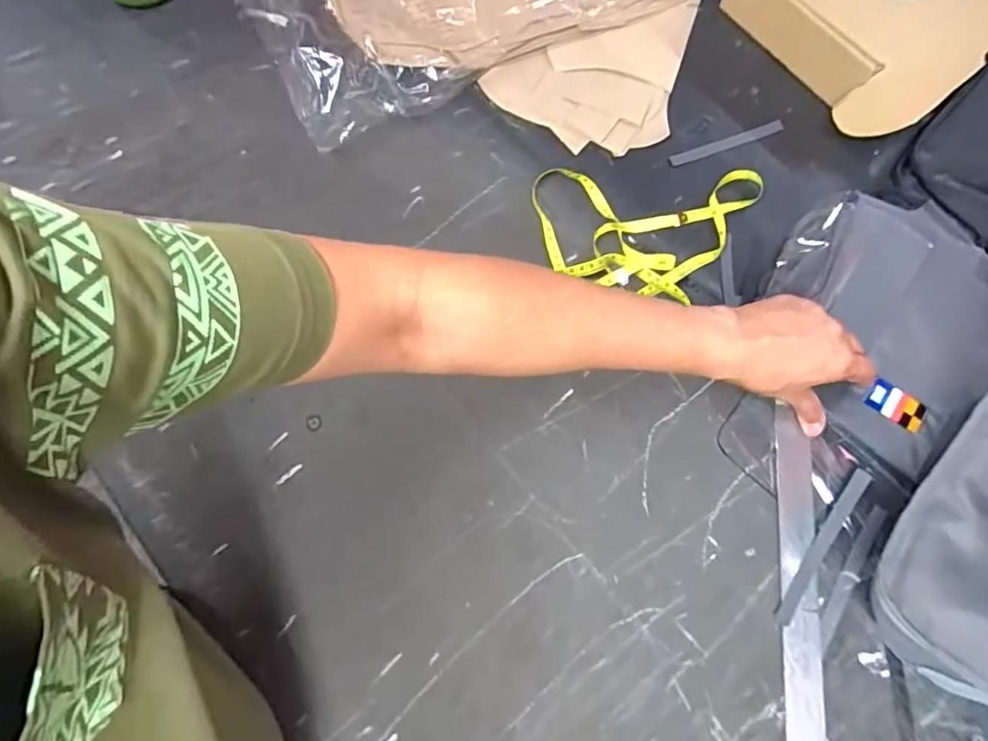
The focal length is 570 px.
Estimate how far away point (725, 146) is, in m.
0.640
